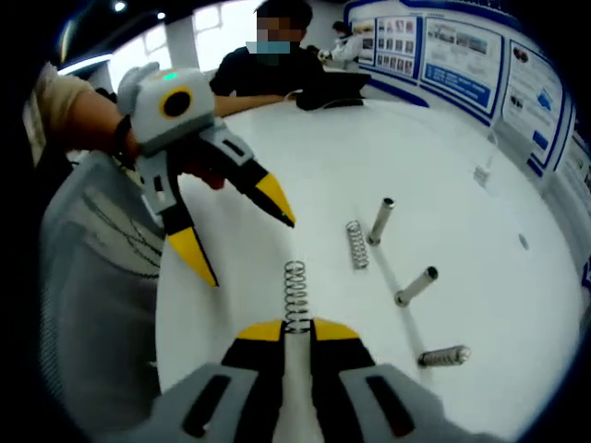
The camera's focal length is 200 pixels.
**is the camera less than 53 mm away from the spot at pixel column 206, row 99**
no

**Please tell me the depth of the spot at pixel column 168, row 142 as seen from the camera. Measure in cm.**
13.0 cm

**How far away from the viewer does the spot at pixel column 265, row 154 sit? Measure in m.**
0.324 m

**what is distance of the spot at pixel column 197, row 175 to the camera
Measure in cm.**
19.3 cm

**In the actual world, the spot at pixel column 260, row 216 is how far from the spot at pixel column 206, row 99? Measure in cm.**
14.7 cm

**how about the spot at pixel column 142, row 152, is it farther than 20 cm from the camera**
no

